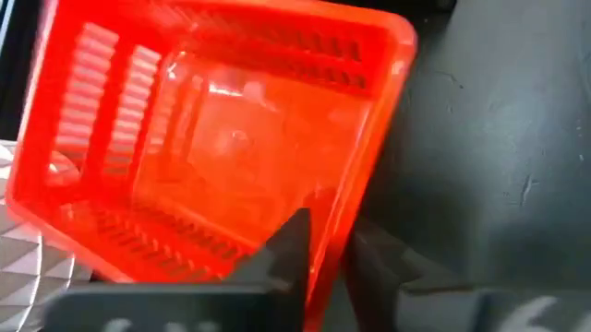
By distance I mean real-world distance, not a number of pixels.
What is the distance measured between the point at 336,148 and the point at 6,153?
0.185 meters

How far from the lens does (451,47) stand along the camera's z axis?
5.13 inches

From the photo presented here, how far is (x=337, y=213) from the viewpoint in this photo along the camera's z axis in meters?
0.087

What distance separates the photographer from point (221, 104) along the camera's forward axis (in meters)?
0.162

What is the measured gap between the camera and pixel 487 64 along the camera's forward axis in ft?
0.412

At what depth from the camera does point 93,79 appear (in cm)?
14.9

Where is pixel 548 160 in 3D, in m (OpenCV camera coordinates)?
(0.100, -0.003, 0.118)

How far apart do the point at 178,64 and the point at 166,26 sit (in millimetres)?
25

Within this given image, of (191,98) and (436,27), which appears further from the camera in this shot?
(191,98)

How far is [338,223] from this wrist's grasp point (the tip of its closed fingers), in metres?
0.025

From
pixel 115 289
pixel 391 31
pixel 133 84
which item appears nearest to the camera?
pixel 115 289

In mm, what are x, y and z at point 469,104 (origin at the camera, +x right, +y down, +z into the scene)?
(74, -28, 128)

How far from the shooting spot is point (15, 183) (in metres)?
0.135

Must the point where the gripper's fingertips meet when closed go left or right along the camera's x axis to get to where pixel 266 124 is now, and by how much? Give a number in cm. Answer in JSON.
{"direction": "left", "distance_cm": 2.6}

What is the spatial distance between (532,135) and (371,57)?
3.02 inches

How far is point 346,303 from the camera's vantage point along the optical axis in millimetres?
144

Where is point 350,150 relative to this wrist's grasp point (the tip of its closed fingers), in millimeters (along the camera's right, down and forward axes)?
(14, -27, 27)

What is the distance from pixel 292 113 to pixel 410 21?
69 mm

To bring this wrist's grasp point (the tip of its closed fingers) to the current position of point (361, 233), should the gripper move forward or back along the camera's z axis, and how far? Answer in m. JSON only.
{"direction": "back", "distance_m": 0.027}

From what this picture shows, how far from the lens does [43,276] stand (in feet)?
0.514

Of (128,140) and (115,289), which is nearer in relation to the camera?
(115,289)

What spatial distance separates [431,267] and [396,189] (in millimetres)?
76

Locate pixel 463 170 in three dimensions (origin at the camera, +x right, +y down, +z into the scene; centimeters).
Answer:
(7.1, 0.1, 12.8)

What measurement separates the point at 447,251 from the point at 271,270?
9.9 centimetres

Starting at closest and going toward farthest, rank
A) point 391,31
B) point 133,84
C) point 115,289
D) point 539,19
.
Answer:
point 115,289 < point 391,31 < point 539,19 < point 133,84

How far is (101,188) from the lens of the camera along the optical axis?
0.543 ft
